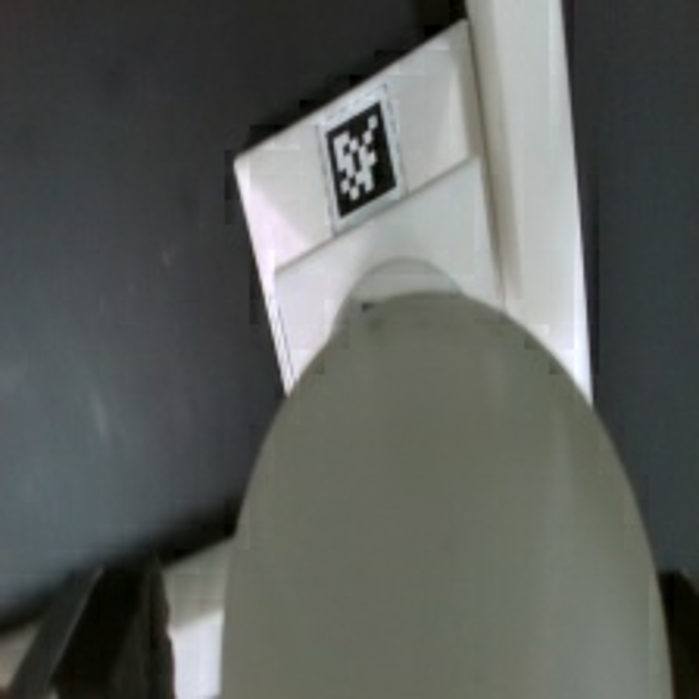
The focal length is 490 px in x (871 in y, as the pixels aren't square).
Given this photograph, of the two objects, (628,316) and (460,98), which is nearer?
(460,98)

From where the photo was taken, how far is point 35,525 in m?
0.204

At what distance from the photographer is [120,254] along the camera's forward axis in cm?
18.6

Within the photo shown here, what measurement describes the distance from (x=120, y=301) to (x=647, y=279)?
0.207 metres

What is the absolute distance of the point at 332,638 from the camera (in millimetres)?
66

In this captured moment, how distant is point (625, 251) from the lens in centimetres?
19.5

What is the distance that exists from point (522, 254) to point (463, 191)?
0.046 meters

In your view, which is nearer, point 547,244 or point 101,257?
point 547,244

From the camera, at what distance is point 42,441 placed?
7.80 inches

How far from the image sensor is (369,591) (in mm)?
67

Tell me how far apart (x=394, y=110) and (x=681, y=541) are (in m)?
0.170

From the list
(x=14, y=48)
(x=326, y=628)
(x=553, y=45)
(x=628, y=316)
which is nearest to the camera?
(x=326, y=628)

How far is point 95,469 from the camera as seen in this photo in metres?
0.201

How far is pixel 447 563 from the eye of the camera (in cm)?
6.7

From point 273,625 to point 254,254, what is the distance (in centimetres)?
13.1

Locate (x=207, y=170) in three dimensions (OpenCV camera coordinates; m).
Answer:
(-0.054, -0.036, 0.182)

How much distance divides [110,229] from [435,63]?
0.404 ft

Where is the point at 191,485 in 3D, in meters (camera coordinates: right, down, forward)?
(-0.067, 0.033, 0.205)

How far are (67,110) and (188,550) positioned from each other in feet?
0.351

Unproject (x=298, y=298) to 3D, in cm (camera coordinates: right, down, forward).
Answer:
(-1.5, -0.7, 13.0)

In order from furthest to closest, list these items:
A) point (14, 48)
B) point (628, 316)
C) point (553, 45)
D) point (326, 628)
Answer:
point (628, 316), point (14, 48), point (553, 45), point (326, 628)

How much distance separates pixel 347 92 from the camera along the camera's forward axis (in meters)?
0.179
